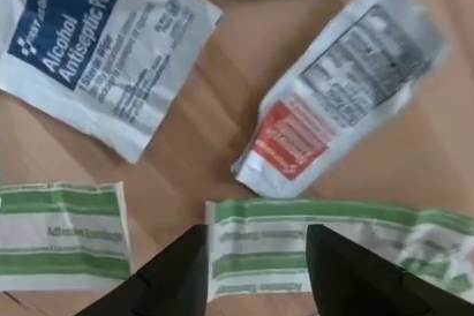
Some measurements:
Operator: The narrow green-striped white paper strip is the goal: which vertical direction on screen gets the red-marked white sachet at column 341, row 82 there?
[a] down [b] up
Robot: [a] down
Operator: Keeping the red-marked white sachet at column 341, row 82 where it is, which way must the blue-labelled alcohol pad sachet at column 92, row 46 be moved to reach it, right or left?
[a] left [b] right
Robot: [b] right
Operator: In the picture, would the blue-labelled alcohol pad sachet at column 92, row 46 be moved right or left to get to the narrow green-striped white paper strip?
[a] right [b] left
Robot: [a] right
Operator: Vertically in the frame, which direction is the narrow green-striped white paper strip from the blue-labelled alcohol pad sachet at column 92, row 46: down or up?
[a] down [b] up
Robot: [a] down
